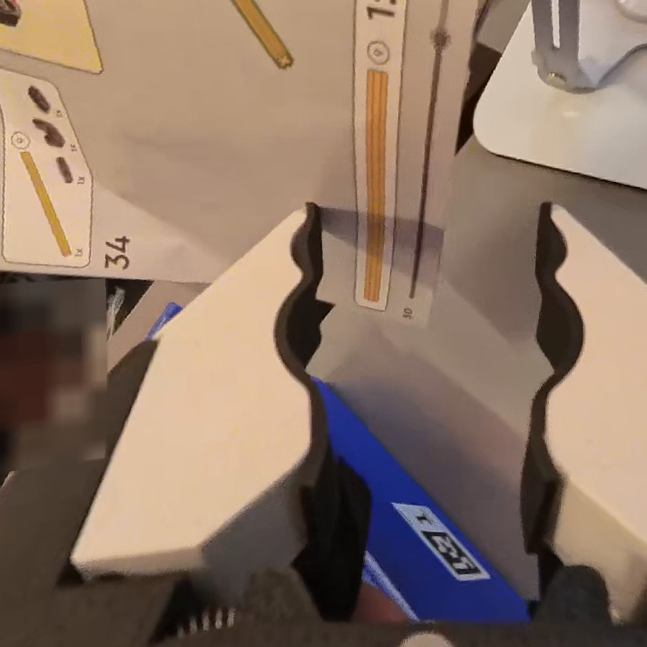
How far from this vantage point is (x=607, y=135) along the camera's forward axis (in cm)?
25.4

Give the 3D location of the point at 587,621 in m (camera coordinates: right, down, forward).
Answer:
(0.026, 0.029, 0.054)

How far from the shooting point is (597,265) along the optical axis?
0.100 metres

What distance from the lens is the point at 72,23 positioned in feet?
0.428

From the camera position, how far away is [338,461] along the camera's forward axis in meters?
0.229

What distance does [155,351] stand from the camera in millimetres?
96

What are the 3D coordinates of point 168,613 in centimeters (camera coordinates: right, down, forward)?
(-1.4, 2.8, 6.4)

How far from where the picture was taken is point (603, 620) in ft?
0.178

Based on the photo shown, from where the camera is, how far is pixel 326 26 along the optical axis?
0.361 ft

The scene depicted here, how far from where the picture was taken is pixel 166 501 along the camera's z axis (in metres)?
0.074

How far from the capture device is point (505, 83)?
0.305 m
